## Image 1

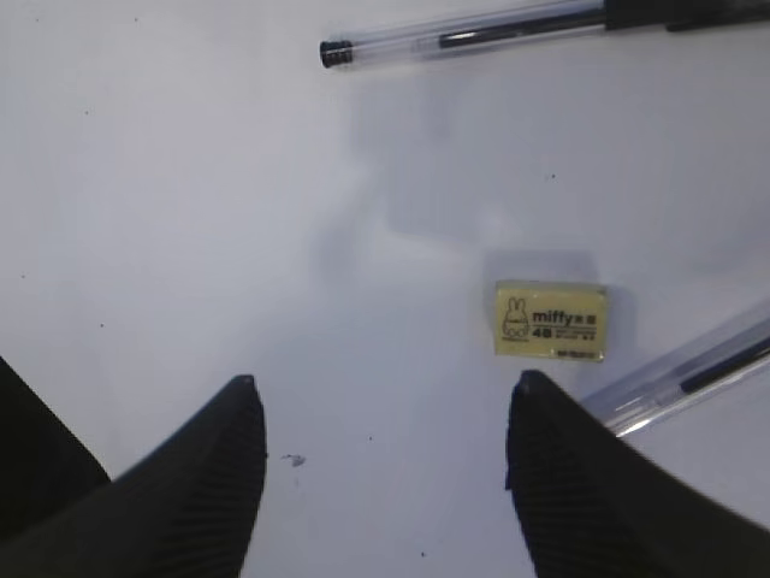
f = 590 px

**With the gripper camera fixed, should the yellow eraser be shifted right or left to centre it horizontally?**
left

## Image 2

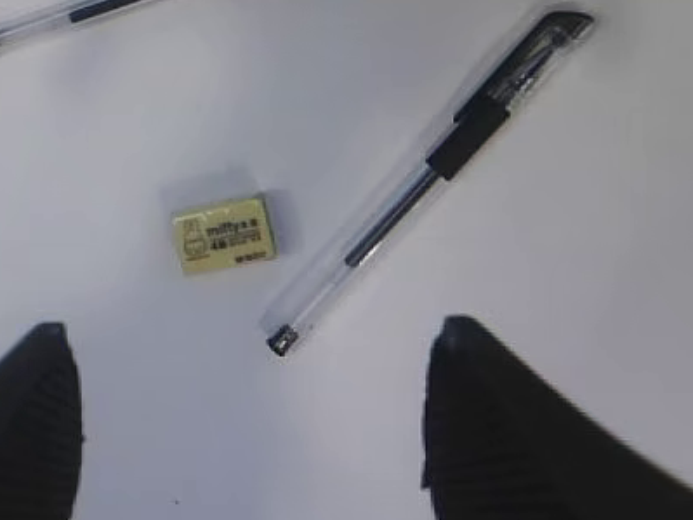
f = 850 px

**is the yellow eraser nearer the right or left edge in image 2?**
left

